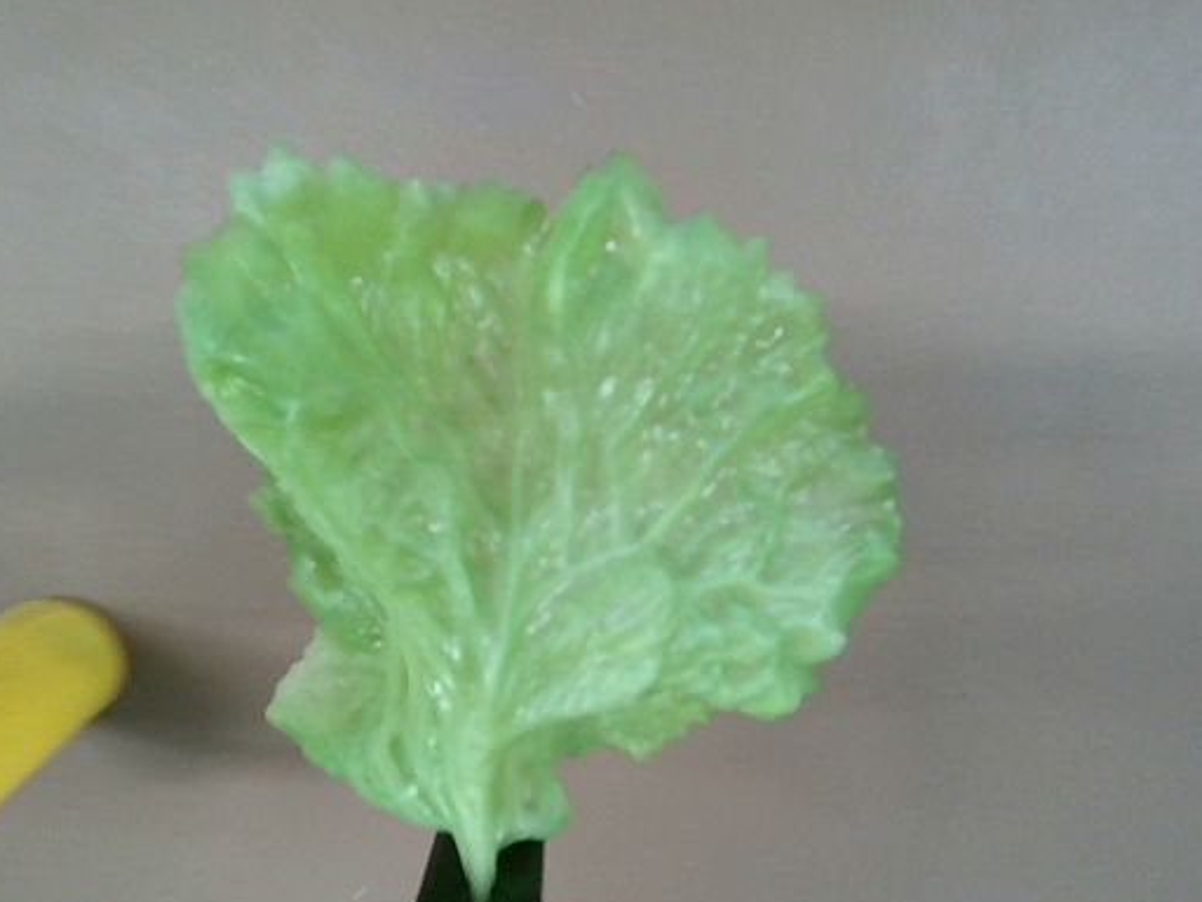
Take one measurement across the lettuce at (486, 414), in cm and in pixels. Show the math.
Actual size ≈ 12.3 cm
Opposite edges: (338, 163), (675, 733)
Size in pixels = sqrt((675 - 338)^2 + (733 - 163)^2) = 662 px
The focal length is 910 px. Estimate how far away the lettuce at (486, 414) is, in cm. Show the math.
Depth = focal length * actual size / size in pixels = 910 * 12.3 / 662 = 16.9 cm
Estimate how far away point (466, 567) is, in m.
0.161
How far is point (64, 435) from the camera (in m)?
0.305
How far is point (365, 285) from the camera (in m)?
0.162
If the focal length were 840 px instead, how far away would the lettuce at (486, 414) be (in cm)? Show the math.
Depth = focal length * actual size / size in pixels = 840 * 12.3 / 662 = 15.6 cm
